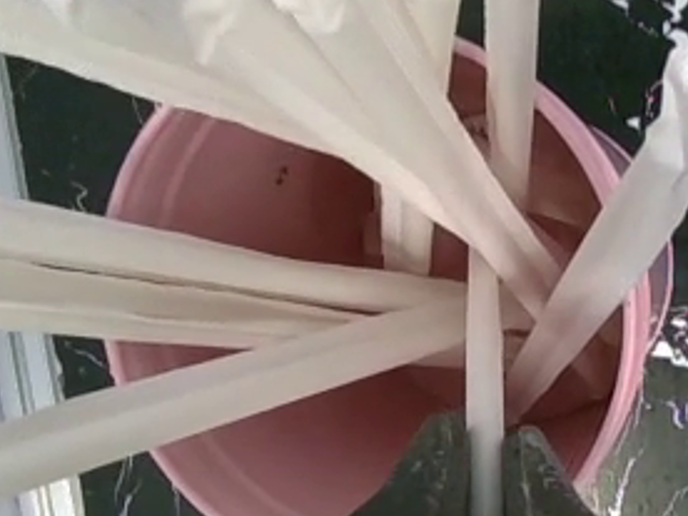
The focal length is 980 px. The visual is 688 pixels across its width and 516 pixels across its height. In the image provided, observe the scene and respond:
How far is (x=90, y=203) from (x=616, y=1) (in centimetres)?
20.5

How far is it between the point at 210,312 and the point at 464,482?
0.282 ft

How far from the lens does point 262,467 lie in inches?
8.16

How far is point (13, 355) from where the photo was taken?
40.1 cm

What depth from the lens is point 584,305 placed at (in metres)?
0.170

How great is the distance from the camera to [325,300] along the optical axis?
206 millimetres

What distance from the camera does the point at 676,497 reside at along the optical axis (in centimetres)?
30.8

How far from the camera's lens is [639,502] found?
0.312 m

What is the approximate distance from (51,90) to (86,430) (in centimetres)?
25.3

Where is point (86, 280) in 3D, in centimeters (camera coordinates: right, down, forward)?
(-4.3, 0.4, 17.5)

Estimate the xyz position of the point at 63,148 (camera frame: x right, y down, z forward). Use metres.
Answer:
(-0.102, -0.040, 0.385)

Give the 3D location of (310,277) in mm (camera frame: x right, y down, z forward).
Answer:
(-6, 4, 203)

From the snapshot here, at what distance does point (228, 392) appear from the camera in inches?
6.92

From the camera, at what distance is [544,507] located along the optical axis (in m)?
0.099

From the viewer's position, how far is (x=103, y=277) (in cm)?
17.7

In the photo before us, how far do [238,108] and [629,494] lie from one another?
0.705 feet
